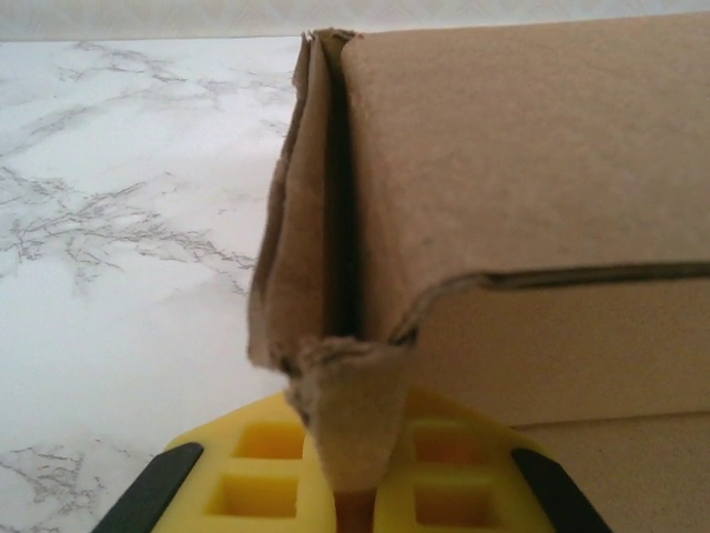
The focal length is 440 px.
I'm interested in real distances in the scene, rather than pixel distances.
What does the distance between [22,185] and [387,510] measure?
319mm

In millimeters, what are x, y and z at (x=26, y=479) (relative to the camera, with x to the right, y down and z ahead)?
(-134, 87, 176)

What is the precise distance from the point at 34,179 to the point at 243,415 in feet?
0.943

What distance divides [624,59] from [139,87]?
13.89 inches

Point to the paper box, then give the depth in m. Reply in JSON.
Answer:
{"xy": [521, 179], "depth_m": 0.045}

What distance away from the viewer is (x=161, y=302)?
0.220 meters

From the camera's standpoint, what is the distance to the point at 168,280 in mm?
228

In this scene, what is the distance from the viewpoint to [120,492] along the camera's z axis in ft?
0.562

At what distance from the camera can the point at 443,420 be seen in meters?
0.072

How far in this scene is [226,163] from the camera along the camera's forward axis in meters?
0.276

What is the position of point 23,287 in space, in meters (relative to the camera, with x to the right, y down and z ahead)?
(-0.176, 0.012, 0.230)

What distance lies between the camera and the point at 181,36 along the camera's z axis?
1.254 ft

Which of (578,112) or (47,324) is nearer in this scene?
(578,112)

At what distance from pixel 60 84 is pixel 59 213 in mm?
146

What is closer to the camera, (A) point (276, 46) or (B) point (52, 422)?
(B) point (52, 422)

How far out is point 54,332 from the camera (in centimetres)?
21.3

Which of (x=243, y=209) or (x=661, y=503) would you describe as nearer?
(x=661, y=503)

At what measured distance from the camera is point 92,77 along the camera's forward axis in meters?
0.342
